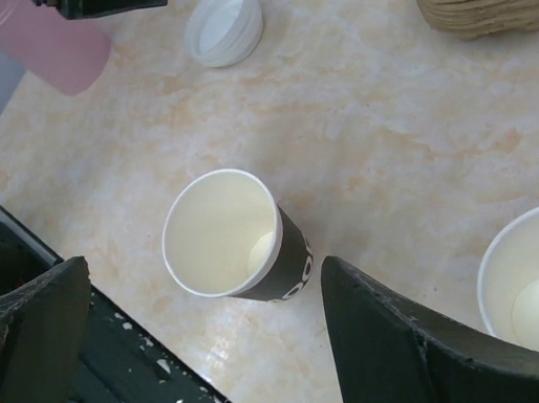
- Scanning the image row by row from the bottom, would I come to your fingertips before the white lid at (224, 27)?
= yes
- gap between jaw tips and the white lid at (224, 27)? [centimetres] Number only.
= 40.7
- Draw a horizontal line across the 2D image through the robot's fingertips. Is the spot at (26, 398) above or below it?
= below
